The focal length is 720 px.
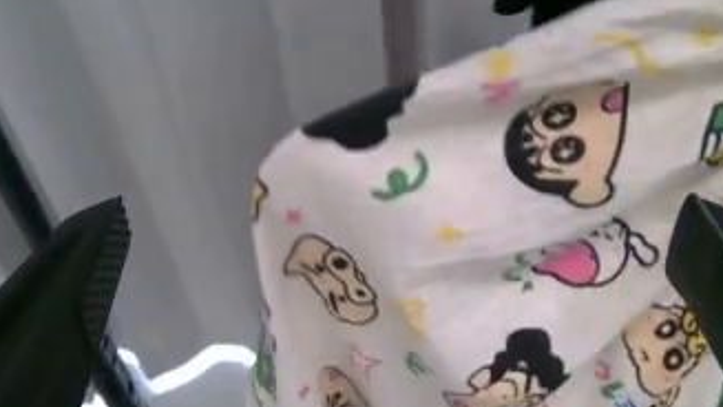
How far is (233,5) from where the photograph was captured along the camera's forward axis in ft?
3.137

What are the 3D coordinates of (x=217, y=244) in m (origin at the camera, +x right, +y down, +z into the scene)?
(-0.247, 0.073, 1.232)

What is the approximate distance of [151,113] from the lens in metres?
1.020

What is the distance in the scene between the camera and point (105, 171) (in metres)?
1.055

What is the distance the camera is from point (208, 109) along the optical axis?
3.439ft

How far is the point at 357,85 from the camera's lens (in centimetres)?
111.9

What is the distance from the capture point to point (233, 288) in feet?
4.328

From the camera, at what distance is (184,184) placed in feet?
3.691

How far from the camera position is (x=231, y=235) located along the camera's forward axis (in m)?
1.230

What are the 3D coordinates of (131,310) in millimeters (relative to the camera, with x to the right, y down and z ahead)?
(-406, 192, 1251)

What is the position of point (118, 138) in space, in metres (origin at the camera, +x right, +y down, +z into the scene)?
(-0.349, -0.092, 1.027)

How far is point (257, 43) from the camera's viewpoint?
1007 mm
